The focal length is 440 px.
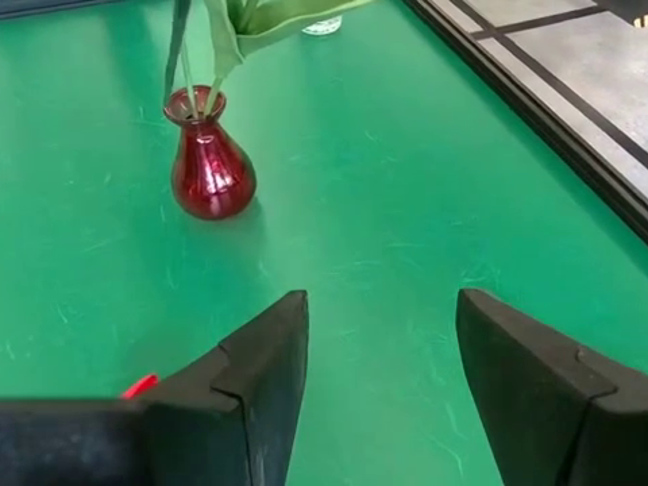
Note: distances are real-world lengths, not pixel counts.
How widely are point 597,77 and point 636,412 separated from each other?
248.3cm

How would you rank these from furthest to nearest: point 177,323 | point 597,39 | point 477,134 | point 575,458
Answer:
point 597,39
point 477,134
point 177,323
point 575,458

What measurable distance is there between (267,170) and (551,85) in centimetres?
203.9

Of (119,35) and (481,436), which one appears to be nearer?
(481,436)

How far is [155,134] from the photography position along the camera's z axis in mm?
441

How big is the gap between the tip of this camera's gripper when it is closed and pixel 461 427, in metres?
0.210

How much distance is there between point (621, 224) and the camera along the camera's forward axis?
37.5 cm

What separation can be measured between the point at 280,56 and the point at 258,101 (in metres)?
0.091

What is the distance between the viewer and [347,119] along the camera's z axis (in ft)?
1.495

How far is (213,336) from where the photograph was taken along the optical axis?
315mm

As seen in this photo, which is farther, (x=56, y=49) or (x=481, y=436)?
(x=56, y=49)

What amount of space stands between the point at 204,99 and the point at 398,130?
21.2cm

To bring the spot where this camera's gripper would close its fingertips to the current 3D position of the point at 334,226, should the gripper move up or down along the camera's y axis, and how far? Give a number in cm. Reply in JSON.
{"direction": "up", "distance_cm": 3.2}

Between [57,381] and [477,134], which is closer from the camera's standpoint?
[57,381]

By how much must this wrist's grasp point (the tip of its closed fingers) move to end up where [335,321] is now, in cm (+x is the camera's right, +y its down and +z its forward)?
(-0.5, 4.0, 21.3)

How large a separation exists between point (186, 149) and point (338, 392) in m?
0.205

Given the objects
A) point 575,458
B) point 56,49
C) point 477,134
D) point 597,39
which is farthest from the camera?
point 597,39

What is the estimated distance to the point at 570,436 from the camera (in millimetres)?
63

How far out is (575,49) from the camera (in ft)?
7.085

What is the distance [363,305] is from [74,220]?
0.835 ft

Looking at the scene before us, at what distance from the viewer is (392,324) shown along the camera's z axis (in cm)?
32.1

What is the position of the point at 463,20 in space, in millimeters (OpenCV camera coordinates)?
(741, -1176, 2279)

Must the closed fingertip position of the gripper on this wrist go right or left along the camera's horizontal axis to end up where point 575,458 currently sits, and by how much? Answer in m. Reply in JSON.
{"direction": "right", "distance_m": 0.023}

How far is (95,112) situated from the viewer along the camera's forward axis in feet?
1.513

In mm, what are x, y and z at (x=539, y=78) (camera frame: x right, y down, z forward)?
(1010, -769, 2008)

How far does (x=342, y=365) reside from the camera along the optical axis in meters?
0.303

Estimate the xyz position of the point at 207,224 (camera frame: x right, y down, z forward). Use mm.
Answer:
(-98, -16, 373)
